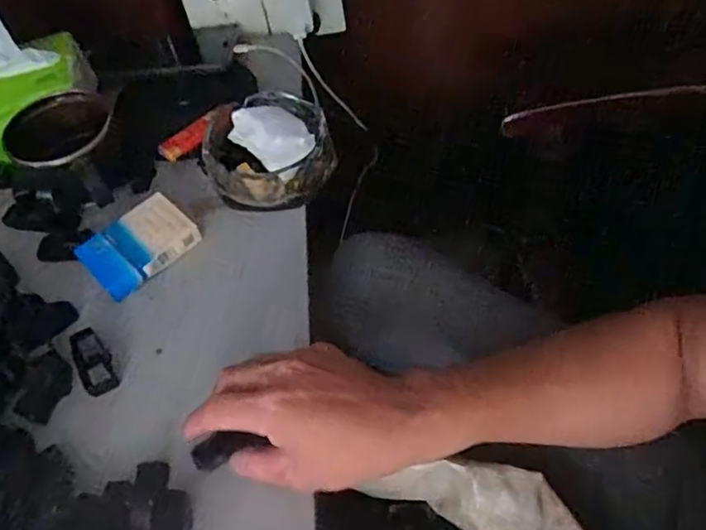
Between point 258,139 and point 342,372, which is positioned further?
point 258,139

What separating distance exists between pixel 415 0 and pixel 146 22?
306 mm

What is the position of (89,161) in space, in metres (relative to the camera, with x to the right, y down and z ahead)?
(-0.225, -0.088, 0.540)

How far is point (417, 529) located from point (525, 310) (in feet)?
0.67

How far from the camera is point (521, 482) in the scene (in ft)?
1.52

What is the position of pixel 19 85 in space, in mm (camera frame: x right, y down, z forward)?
(-314, -169, 596)

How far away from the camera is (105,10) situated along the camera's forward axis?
0.70 meters

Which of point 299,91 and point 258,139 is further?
point 299,91

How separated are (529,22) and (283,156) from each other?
0.36 metres

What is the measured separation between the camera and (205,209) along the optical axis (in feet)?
1.87

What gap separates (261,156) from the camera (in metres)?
0.56

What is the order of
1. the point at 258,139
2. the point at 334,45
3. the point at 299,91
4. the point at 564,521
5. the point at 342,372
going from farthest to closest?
1. the point at 334,45
2. the point at 299,91
3. the point at 258,139
4. the point at 564,521
5. the point at 342,372

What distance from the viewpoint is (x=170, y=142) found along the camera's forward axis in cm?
59.2

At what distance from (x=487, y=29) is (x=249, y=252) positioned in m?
0.40

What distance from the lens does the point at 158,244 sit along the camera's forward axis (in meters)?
0.54

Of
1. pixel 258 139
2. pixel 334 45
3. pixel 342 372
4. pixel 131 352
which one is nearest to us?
pixel 342 372

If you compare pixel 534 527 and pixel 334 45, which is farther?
pixel 334 45

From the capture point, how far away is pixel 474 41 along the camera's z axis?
745 mm

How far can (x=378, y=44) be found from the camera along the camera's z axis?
74.8 cm

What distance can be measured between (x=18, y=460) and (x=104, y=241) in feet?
0.61

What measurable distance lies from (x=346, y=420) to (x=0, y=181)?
447 mm

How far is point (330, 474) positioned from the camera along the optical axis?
1.249ft

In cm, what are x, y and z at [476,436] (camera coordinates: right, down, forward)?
(7.8, 10.9, 40.3)
